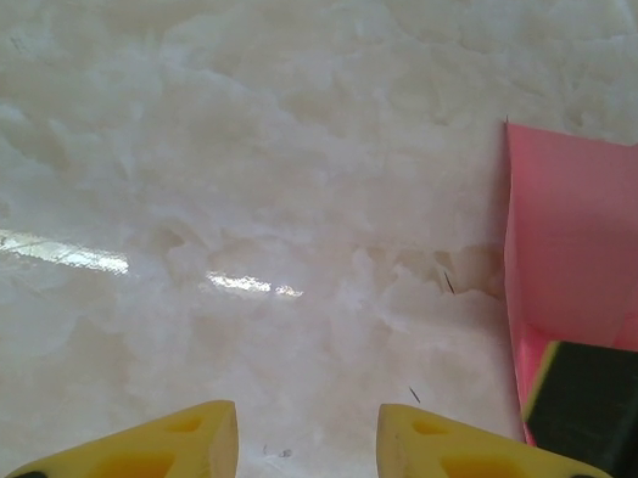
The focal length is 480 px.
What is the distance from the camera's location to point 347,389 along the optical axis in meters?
0.23

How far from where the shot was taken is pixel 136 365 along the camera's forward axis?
200 millimetres

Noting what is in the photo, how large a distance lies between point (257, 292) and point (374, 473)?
105 millimetres

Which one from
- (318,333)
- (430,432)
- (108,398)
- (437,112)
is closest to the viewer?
(430,432)

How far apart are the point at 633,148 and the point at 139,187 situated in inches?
10.82

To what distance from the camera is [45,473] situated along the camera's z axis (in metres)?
0.06

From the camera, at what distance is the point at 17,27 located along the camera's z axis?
0.19 metres

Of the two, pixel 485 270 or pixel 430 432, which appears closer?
pixel 430 432

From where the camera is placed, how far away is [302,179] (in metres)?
0.23

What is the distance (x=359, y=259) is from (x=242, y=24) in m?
0.12

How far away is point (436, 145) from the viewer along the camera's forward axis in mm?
246

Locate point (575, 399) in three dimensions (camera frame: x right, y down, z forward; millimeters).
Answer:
(81, 51, 151)

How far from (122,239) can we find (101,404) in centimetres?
7.0

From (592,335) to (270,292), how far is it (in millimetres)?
186

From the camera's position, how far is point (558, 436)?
0.15m

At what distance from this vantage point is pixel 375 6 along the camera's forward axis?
239 millimetres

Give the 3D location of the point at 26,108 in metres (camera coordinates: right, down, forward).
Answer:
(-0.120, -0.053, 0.192)

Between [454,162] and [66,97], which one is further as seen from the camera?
[454,162]

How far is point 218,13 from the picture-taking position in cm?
21.7

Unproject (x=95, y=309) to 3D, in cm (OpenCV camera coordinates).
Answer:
(-9.3, 2.9, 19.6)

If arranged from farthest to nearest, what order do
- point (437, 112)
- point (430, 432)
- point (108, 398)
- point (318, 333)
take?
point (437, 112) > point (318, 333) > point (108, 398) > point (430, 432)

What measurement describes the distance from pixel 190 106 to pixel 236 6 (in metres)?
0.05

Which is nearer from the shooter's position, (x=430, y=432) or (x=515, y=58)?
(x=430, y=432)
